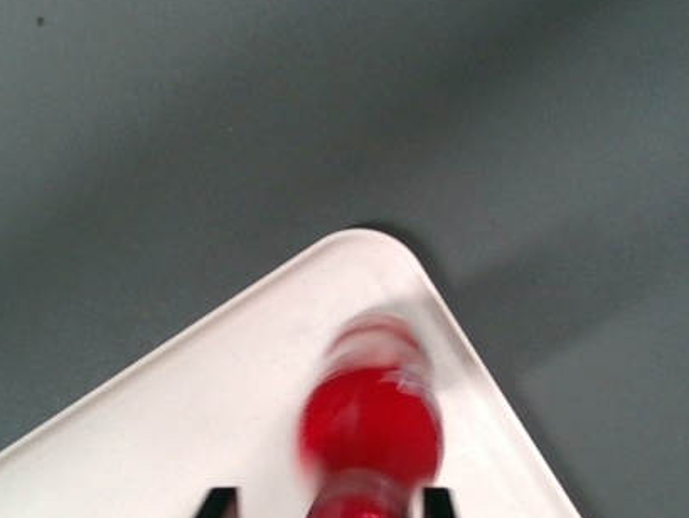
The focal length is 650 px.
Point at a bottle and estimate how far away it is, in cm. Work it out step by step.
Location: (371, 434)
Opposite edges: (302, 460), (440, 460)
Apparent size = 440 − 302 = 138 px
Physical size ≈ 4.2 cm
Distance from the camera = focal length × physical size ÷ apparent size = 650 × 4.2 ÷ 138 = 19.8 cm
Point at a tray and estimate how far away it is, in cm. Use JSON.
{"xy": [101, 488], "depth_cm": 34.0}
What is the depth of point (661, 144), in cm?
30.3
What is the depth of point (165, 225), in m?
0.32
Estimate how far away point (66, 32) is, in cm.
31.3
